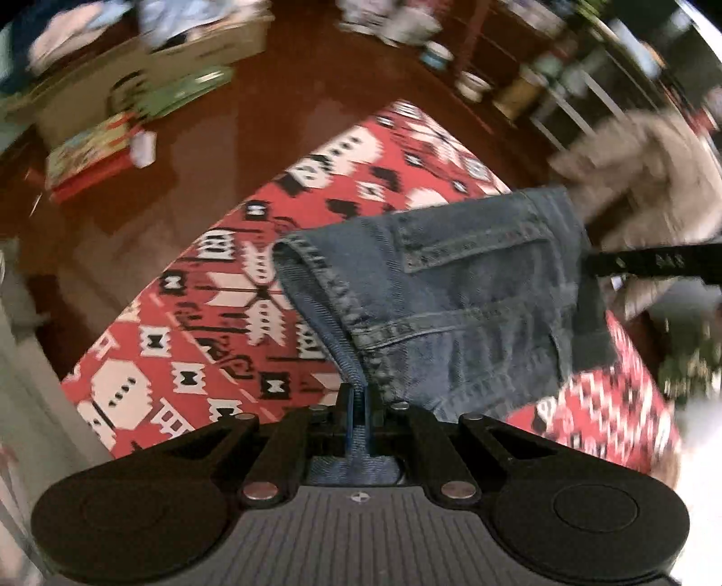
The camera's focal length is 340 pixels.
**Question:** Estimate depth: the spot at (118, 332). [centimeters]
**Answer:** 23.6

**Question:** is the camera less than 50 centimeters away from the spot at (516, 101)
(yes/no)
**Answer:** No.

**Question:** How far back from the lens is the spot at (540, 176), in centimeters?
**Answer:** 126.6

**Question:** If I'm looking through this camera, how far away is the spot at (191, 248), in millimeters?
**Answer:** 271

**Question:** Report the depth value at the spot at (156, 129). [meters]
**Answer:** 0.848

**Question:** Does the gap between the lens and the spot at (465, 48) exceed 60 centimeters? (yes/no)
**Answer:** Yes.

